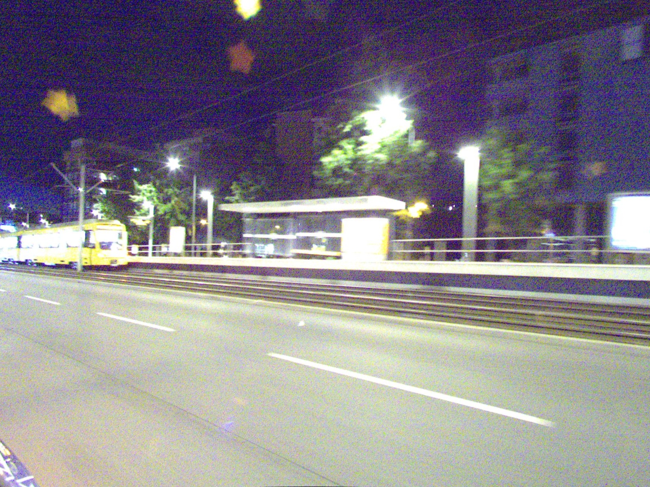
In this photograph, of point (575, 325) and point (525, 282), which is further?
point (525, 282)

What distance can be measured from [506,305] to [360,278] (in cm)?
730

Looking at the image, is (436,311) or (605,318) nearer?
(605,318)

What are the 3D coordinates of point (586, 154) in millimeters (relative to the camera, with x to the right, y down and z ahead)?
(22158, -7329, 34978)

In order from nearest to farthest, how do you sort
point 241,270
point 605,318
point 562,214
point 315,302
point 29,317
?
point 605,318 → point 29,317 → point 315,302 → point 241,270 → point 562,214

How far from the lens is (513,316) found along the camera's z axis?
8.89 metres

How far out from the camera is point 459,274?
13975 mm

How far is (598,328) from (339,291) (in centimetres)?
818

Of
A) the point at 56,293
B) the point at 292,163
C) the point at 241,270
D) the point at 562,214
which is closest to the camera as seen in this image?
the point at 56,293

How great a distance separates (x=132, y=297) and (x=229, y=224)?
144ft

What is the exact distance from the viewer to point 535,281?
13.2m

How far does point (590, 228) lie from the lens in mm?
40026

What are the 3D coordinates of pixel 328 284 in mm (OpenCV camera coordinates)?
(175, 1819, 18582)

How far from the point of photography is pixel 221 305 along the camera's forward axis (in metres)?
10.5

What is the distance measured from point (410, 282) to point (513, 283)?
375 cm

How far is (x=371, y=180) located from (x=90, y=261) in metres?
21.3

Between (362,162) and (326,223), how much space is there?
92.9ft

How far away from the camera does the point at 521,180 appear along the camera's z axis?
944 inches

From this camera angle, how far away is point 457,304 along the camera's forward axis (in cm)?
1152

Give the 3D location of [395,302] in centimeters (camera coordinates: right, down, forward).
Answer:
(184, 151, 1075)

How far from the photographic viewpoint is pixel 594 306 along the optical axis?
1092 centimetres

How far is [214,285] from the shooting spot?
18602mm

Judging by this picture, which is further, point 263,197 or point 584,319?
point 263,197
